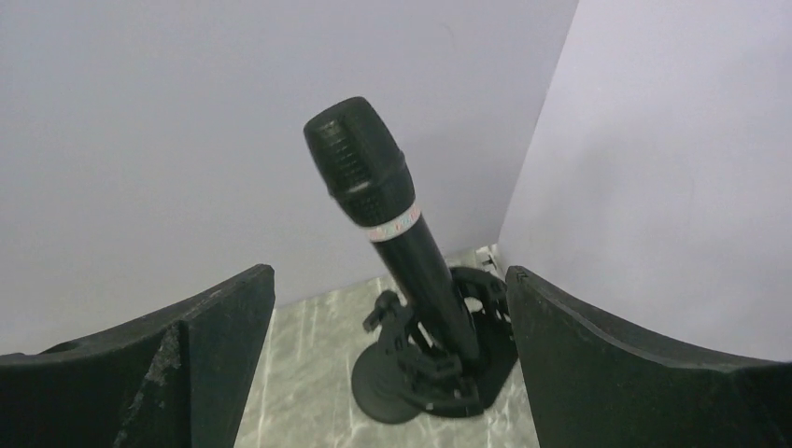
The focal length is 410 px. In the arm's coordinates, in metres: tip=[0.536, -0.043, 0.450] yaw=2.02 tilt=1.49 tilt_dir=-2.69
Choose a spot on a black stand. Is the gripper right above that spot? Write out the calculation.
Black stand: at (414, 380)
Where the gripper would land: (401, 375)
Offset right in the picture ≈ 0.009 m
Offset up in the picture ≈ -0.003 m
Picture right, in the arm's axes = (cos(yaw), sin(yaw)) = (cos(2.02), sin(2.02)) = (-0.434, 0.901)
Picture up, in the arm's axes = (-sin(yaw), cos(yaw)) = (-0.901, -0.434)
Move = offset right × picture right + offset up × picture up = 0.009 × (-0.434, 0.901) + (-0.003) × (-0.901, -0.434) = (-0.001, 0.009) m
Goal = tip + move = (0.536, -0.043) + (-0.001, 0.009) = (0.535, -0.034) m
Length of the move = √((-0.001)² + 0.009²) = 0.009 m
Lined up (within 0.02 m)? 0.009 < 0.02, so yes
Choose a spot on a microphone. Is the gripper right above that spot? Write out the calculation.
Microphone: at (356, 153)
Where the gripper would land: (401, 375)
Offset right in the picture ≈ -0.018 m
Offset up in the picture ≈ 0.072 m
Picture right, in the arm's axes = (cos(yaw), sin(yaw)) = (cos(2.02), sin(2.02)) = (-0.434, 0.901)
Picture up, in the arm's axes = (-sin(yaw), cos(yaw)) = (-0.901, -0.434)
Move = offset right × picture right + offset up × picture up = -0.018 × (-0.434, 0.901) + 0.072 × (-0.901, -0.434) = (-0.057, -0.047) m
Goal = tip + move = (0.536, -0.043) + (-0.057, -0.047) = (0.479, -0.090) m
Length of the move = √((-0.057)² + (-0.047)²) = 0.074 m
Lined up (within 0.02 m)? 0.074 ≥ 0.02, so no
